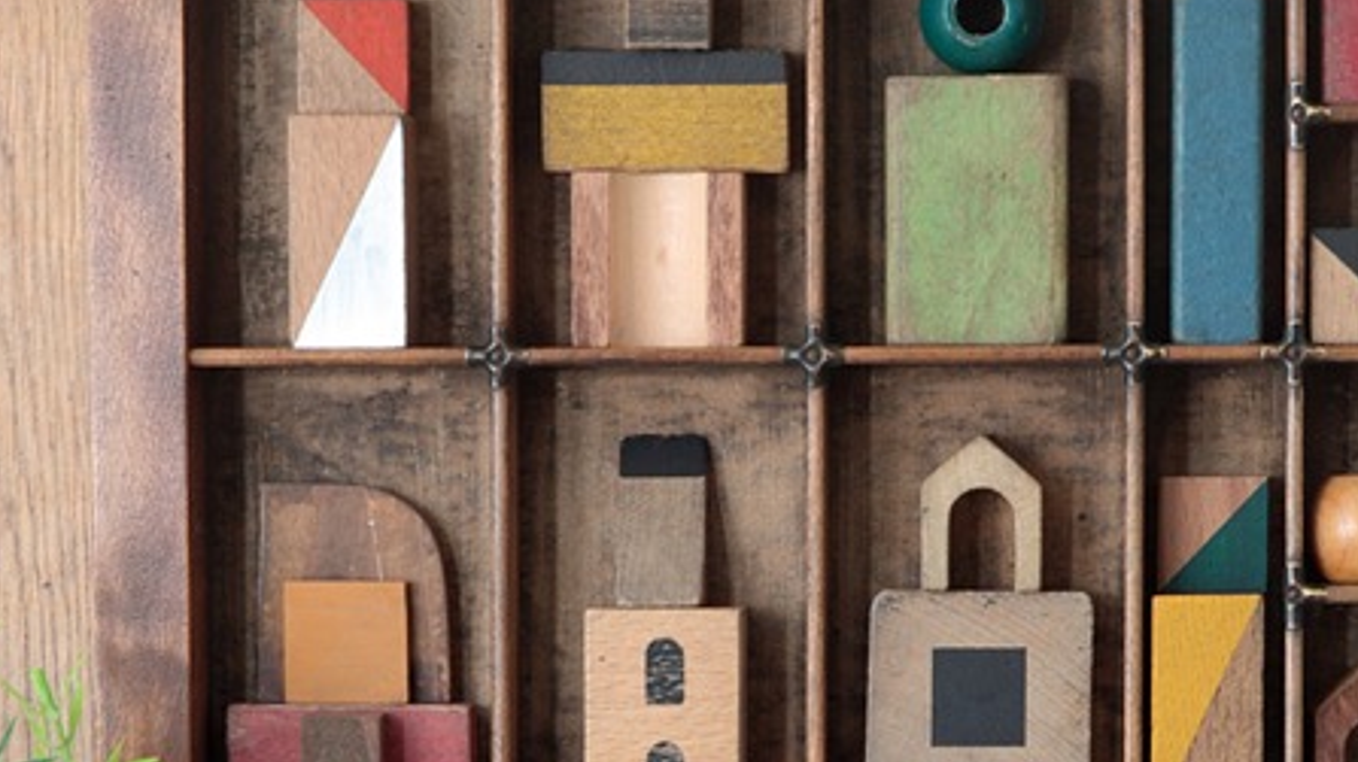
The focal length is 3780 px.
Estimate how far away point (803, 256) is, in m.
0.91
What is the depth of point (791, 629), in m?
0.92
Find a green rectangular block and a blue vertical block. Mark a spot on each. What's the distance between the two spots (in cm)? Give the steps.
Green rectangular block: pixel (976, 210), depth ≈ 90.2 cm
Blue vertical block: pixel (1216, 162), depth ≈ 89.8 cm
Offset across the image ≈ 5.8 cm
Depth offset = 90.2 - 89.8 = 0.4 cm
Distance = √(offset across the image² + depth offset²) = √(5.8² + 0.4²) = 5.8 cm
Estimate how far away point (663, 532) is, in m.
0.91
